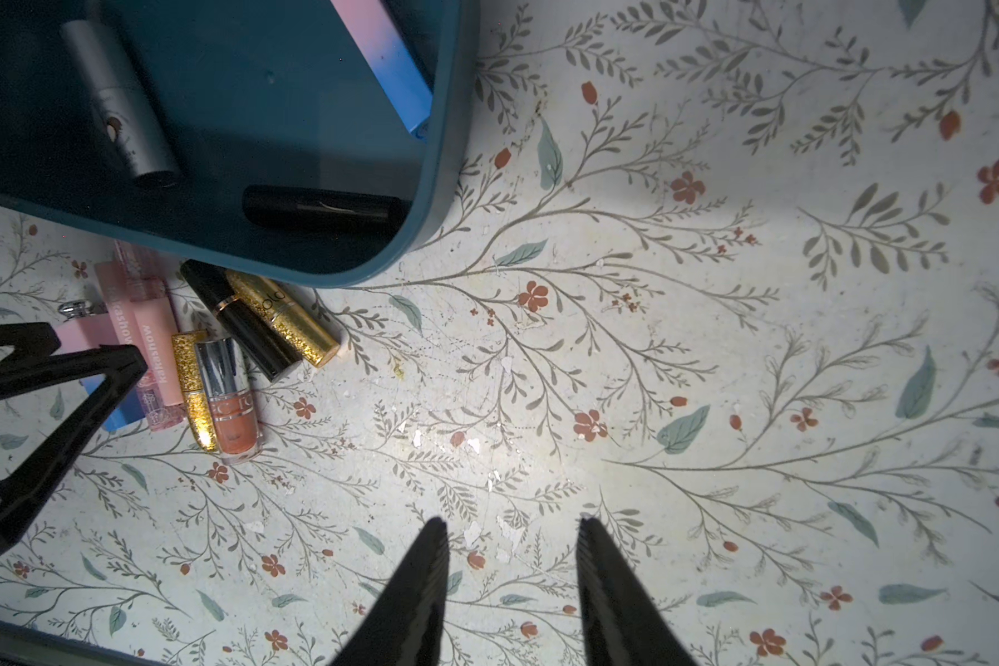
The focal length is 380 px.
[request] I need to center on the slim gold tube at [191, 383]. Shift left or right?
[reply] Left.
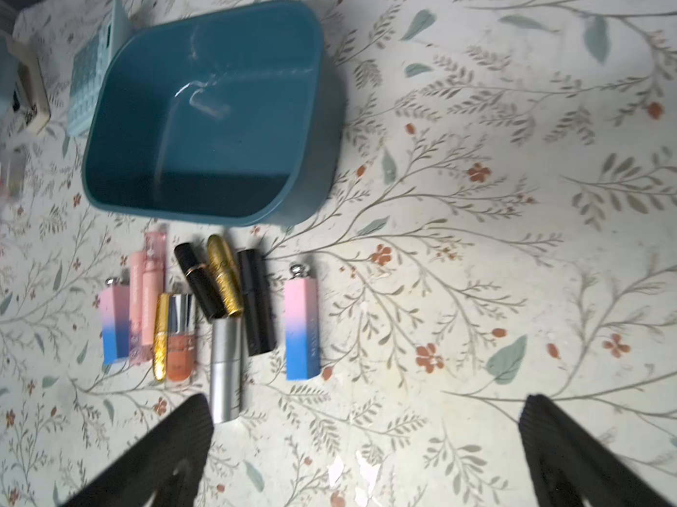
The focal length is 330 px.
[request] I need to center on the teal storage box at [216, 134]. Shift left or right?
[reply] Left.
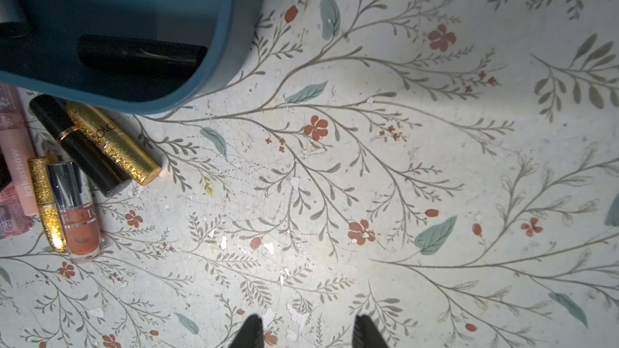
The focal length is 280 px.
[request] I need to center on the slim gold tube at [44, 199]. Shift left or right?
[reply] Left.
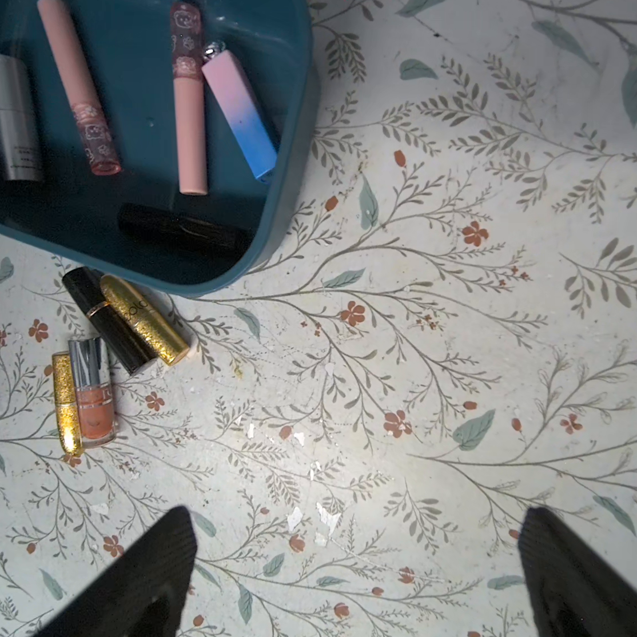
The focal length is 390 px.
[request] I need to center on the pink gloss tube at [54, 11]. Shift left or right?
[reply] Left.
